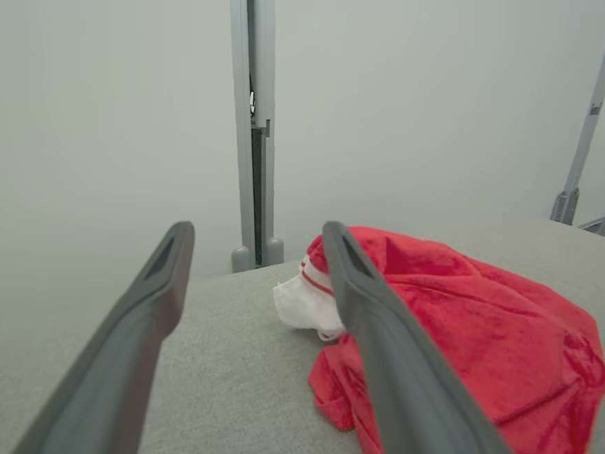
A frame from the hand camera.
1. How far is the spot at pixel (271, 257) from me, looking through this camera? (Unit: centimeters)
75.3 cm
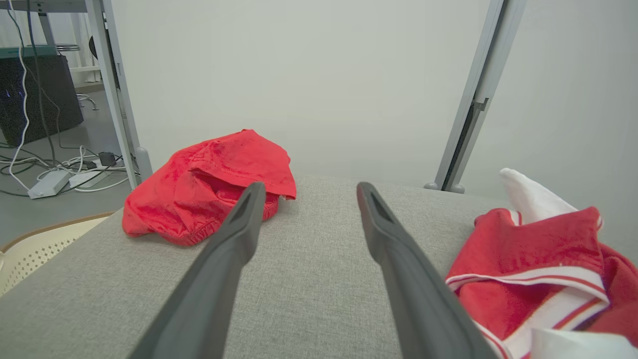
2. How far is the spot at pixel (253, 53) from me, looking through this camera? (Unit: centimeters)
64.3 cm
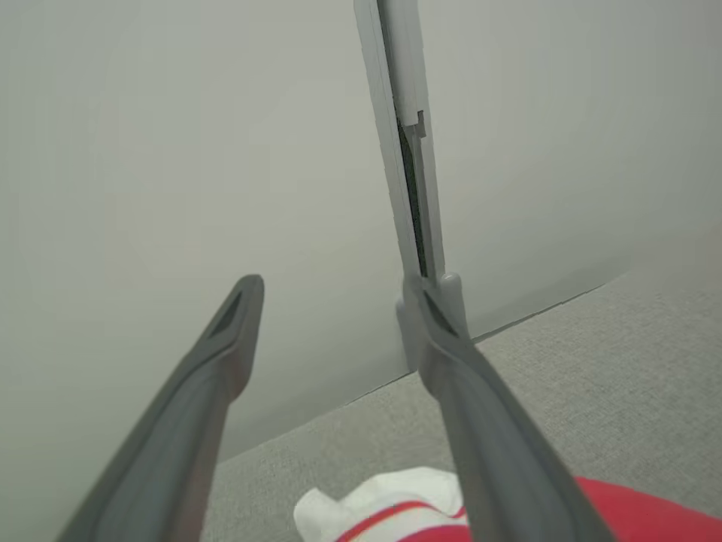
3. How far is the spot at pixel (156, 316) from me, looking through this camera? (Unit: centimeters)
44.4 cm
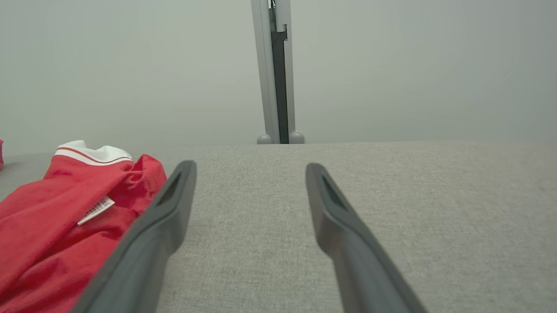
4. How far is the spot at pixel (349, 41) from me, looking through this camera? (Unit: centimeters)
59.8 cm
